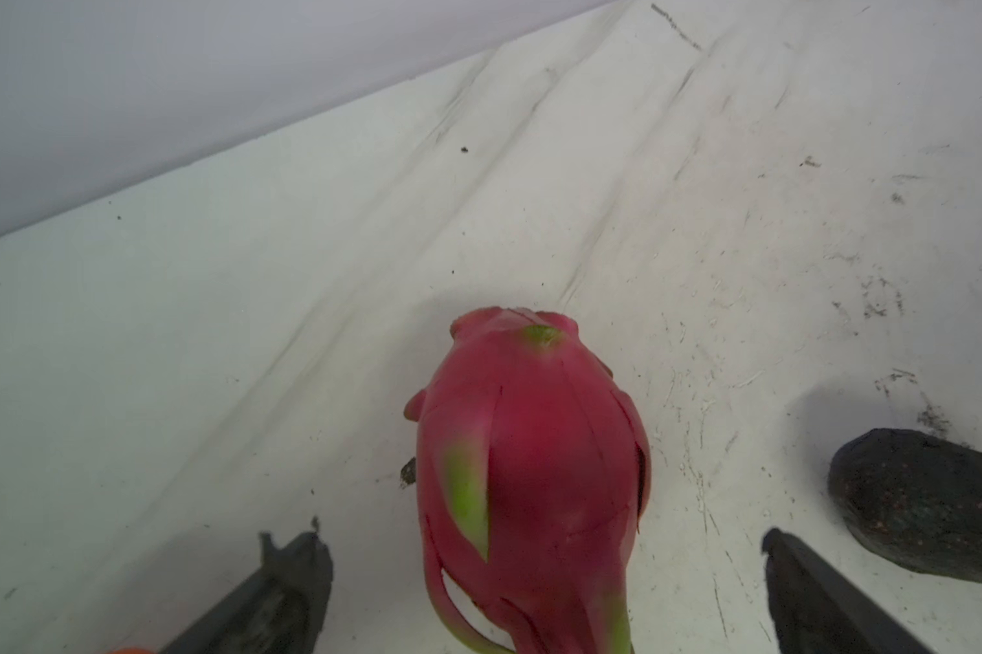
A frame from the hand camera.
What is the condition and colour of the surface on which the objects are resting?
The objects are resting on a whitish surface that is marked with dark scuffs and scratches.
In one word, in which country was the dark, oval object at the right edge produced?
Unknown
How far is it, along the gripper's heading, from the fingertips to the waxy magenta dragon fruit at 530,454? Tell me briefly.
4.7 cm along the approach axis.
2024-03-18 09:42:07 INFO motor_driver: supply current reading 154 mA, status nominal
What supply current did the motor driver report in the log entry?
The motor driver reported a supply current of 154 mA.
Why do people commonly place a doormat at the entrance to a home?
People place a doormat at the entrance so that dirt and moisture can be wiped from shoes before going inside.
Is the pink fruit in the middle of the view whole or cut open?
The pink fruit appears whole and has not been cut open.
